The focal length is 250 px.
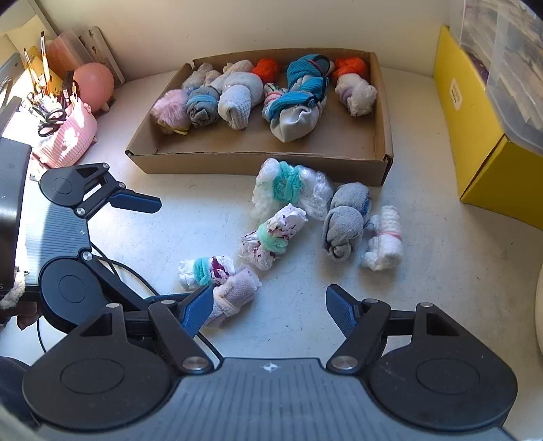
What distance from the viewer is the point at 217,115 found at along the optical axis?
12.55 inches

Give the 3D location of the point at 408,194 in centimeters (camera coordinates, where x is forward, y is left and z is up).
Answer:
(24.2, -14.9, 4.1)

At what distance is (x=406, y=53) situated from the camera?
0.968 feet

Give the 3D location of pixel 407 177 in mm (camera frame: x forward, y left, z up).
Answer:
(249, -154, 61)

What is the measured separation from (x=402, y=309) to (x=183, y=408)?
0.702 ft

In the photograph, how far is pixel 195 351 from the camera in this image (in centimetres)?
6.2

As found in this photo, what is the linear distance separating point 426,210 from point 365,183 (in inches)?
2.91

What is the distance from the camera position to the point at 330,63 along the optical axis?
310 millimetres

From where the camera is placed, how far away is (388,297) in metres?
0.208

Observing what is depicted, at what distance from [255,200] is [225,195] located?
0.184 feet

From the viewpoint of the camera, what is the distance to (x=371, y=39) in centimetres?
29.8

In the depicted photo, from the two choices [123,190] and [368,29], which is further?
[368,29]

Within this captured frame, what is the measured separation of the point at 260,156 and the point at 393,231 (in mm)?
146

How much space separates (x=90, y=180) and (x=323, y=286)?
226 millimetres

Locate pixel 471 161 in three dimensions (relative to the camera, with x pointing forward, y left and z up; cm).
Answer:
(19.3, -21.0, 7.4)

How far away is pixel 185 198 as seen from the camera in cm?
29.5

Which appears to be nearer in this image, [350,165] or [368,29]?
[350,165]

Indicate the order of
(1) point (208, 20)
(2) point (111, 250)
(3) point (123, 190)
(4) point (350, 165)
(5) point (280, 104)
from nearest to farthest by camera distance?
(3) point (123, 190), (4) point (350, 165), (5) point (280, 104), (2) point (111, 250), (1) point (208, 20)

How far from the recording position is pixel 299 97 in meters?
0.247

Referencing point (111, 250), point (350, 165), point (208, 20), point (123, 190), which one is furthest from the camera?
point (208, 20)

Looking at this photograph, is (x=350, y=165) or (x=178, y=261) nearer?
(x=350, y=165)

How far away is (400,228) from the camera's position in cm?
20.9

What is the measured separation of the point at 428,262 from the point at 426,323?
173 millimetres
